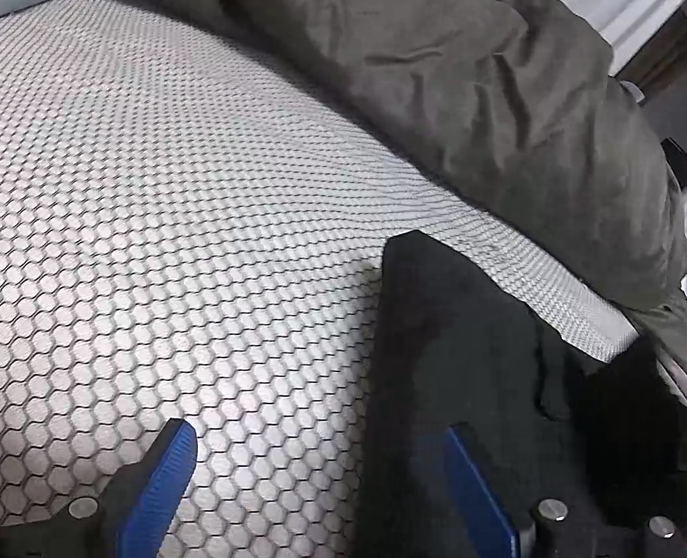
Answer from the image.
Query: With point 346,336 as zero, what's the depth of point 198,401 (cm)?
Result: Around -7.7 cm.
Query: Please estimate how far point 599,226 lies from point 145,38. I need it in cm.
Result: Around 63.7 cm.
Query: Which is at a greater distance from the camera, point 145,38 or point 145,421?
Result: Point 145,38.
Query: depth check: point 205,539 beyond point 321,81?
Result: Nope.
